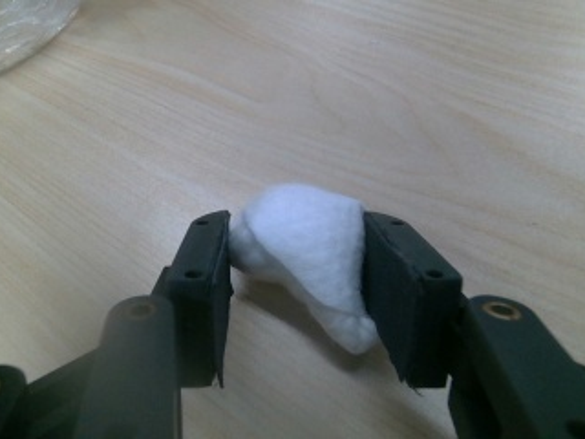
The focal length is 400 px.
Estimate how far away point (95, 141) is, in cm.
15.1
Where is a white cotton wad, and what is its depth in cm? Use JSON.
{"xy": [297, 229], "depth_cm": 8.4}
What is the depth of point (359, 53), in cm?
15.6
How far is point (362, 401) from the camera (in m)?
0.097
